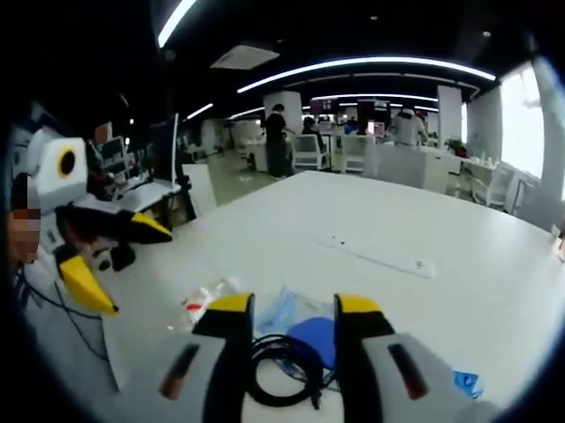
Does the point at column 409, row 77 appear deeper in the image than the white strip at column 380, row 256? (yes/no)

Yes.

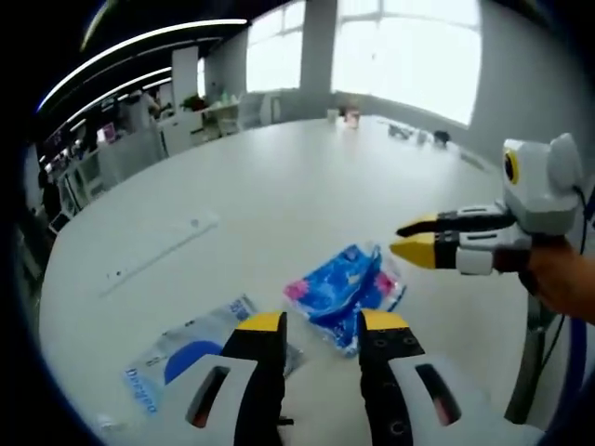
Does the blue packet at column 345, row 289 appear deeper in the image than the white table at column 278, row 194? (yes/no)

No.

